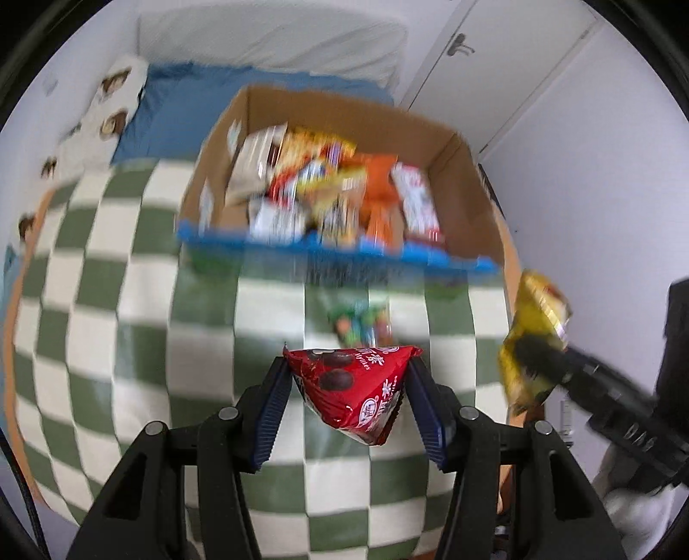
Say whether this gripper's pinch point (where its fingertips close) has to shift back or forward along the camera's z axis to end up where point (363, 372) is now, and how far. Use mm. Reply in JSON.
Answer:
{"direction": "back", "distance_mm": 28}

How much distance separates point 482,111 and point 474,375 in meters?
1.931

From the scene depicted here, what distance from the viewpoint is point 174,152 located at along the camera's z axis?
69.1 cm

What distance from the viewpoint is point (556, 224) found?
49.66 inches

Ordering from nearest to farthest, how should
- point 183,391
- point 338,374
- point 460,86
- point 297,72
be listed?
point 338,374 < point 183,391 < point 297,72 < point 460,86

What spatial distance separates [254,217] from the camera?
0.285 meters

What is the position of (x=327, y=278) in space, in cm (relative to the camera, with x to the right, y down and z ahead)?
(-2.1, -1.4, 27.7)

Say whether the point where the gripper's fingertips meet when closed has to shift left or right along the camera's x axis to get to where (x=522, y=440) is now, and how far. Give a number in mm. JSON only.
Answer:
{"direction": "right", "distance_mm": 61}

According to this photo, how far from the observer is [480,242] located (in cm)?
30.2

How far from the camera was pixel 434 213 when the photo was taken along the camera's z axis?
37.9 cm

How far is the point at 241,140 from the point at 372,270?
27.4 cm

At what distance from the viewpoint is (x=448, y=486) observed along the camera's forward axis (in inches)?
10.68

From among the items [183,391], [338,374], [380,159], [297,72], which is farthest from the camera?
[297,72]

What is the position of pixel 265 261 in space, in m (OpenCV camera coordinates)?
(-0.075, -0.028, 0.235)

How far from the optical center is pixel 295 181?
0.982 ft

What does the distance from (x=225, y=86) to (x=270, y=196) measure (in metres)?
1.117

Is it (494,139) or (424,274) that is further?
(494,139)

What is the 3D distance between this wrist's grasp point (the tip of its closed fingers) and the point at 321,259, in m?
0.122

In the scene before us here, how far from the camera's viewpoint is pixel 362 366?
0.346 ft

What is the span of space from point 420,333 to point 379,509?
0.238m

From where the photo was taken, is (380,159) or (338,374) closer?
(338,374)

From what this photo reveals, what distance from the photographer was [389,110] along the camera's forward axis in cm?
30.8

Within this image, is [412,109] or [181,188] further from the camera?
[412,109]

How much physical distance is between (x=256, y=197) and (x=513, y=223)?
6.388 feet

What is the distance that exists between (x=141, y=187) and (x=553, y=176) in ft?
6.546

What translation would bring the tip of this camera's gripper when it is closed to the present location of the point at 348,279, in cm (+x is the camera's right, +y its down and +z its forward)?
(0.2, -4.8, 15.3)

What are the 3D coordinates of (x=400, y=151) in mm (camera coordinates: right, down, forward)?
(87, -227, 379)
